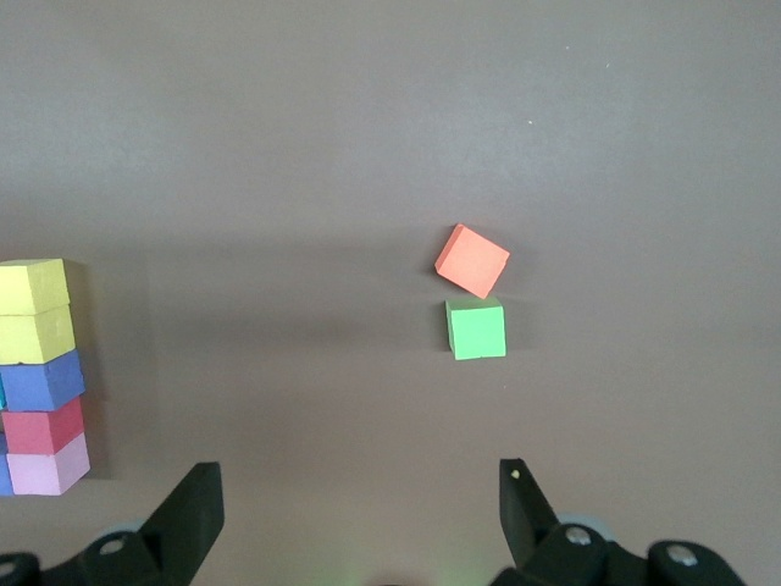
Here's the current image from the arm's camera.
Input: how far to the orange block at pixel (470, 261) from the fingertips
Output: 379 millimetres.
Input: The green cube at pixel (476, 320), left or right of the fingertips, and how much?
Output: Right 108 millimetres.
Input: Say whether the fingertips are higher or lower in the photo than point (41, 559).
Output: Higher.
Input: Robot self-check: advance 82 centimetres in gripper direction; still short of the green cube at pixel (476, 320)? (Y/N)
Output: N.
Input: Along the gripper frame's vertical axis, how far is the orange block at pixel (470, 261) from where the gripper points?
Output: Up 54 millimetres.
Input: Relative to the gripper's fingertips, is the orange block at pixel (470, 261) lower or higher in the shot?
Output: Higher.
